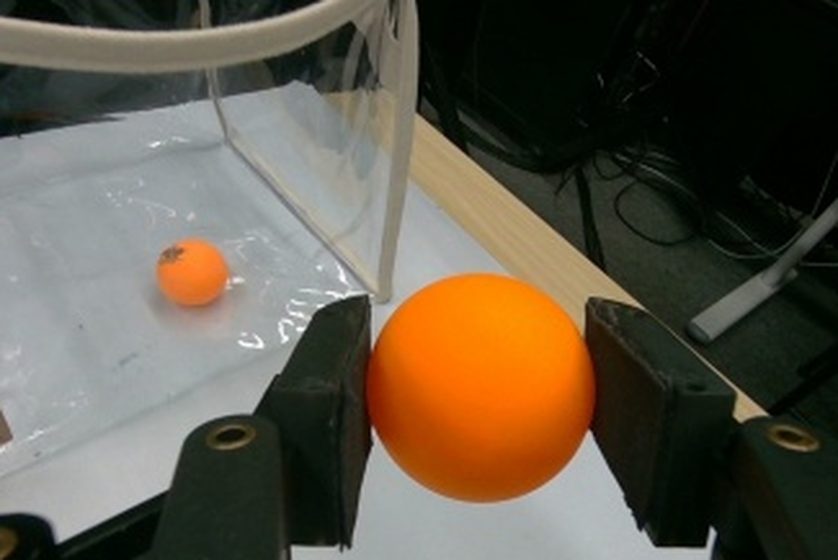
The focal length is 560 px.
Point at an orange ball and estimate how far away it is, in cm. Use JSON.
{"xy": [192, 267], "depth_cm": 32.5}
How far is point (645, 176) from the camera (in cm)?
180.6
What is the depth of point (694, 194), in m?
1.701
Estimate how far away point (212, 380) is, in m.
0.318
